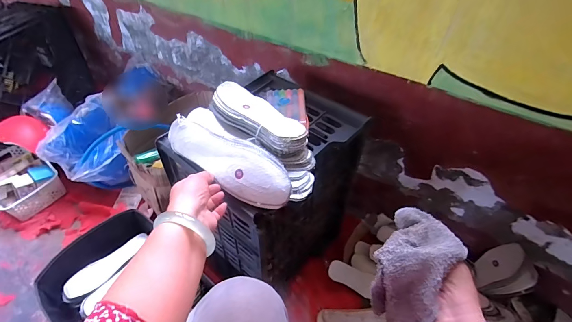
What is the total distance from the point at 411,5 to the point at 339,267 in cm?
61.9

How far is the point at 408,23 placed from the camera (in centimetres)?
62.7

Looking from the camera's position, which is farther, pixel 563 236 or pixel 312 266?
pixel 312 266

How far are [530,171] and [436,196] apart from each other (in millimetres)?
218

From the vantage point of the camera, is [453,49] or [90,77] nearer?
[453,49]

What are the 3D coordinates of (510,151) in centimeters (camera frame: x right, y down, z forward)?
(45.9, -2.0, 68.0)

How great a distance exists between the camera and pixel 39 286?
67.7cm

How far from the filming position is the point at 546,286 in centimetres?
83.0

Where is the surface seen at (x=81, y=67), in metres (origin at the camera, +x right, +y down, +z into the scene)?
(-0.995, -0.453, 1.467)

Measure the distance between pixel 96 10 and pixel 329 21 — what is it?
3.549ft

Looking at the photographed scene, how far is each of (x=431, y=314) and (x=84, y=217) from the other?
109.2cm

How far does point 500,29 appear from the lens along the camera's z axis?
575 millimetres

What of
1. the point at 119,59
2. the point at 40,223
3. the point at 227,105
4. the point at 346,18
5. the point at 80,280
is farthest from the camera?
the point at 119,59

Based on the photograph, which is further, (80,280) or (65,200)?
(65,200)

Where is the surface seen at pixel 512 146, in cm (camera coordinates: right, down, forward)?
(45.6, -2.9, 67.0)

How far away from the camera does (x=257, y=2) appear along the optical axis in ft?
2.616

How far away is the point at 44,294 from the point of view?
686mm

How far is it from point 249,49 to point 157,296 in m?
0.753

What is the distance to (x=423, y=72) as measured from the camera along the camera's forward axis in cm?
67.7

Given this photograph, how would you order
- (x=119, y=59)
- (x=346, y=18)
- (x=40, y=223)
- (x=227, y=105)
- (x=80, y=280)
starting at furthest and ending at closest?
(x=119, y=59), (x=40, y=223), (x=80, y=280), (x=346, y=18), (x=227, y=105)

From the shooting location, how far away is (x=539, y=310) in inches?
33.85

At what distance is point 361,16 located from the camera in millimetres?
677

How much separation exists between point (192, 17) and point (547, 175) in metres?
0.991
